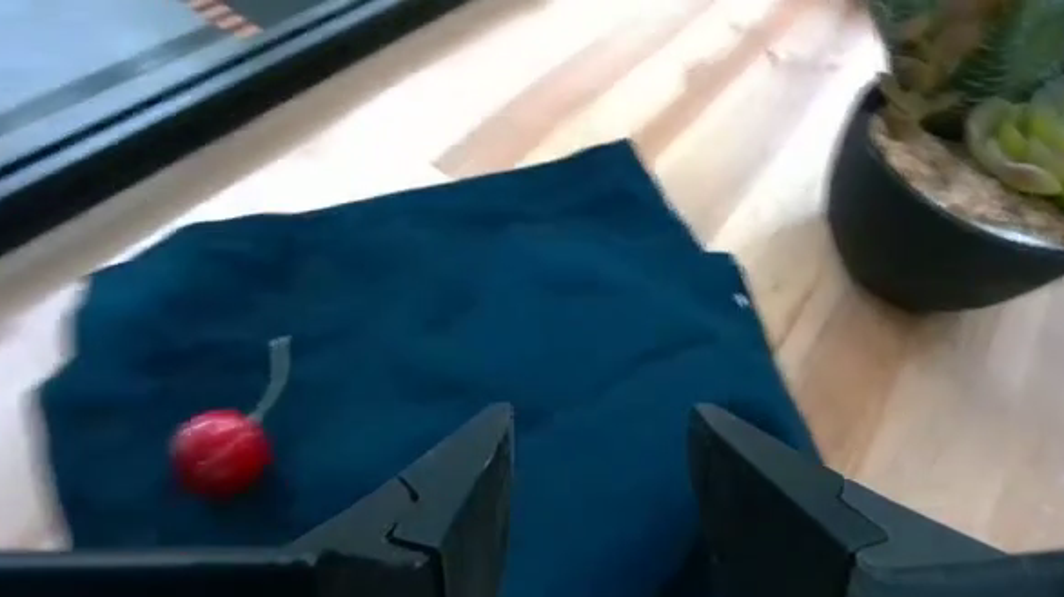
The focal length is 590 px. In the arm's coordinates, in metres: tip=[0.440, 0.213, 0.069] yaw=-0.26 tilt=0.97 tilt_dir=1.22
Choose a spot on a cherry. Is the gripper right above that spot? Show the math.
Cherry: at (220, 450)
Spot straight below the gripper: (574, 511)
Error right in the picture ≈ -0.093 m
Error up in the picture ≈ 0.016 m
Picture right, in the arm's axes = (cos(yaw), sin(yaw)) = (cos(-0.26), sin(-0.26)) = (0.966, -0.257)
Picture up, in the arm's axes = (-sin(yaw), cos(yaw)) = (0.257, 0.966)
Move = error right × picture right + error up × picture up = -0.093 × (0.966, -0.257) + 0.016 × (0.257, 0.966) = (-0.086, 0.039) m
Goal = tip + move = (0.440, 0.213) + (-0.086, 0.039) = (0.354, 0.252) m
Distance to move = √((-0.086)² + 0.039²) = 0.094 m
Lined up (within 0.02 m)? 0.094 ≥ 0.02, so no
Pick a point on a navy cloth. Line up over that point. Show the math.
Navy cloth: at (483, 309)
Spot straight below the gripper: (574, 511)
Error right in the picture ≈ -0.028 m
Error up in the picture ≈ 0.077 m
Picture right, in the arm's axes = (cos(yaw), sin(yaw)) = (cos(-0.26), sin(-0.26)) = (0.966, -0.257)
Picture up, in the arm's axes = (-sin(yaw), cos(yaw)) = (0.257, 0.966)
Move = error right × picture right + error up × picture up = -0.028 × (0.966, -0.257) + 0.077 × (0.257, 0.966) = (-0.007, 0.082) m
Goal = tip + move = (0.440, 0.213) + (-0.007, 0.082) = (0.433, 0.295) m
Distance to move = √((-0.007)² + 0.082²) = 0.082 m
Lined up already (within 0.02 m)? 0.082 ≥ 0.02, so no
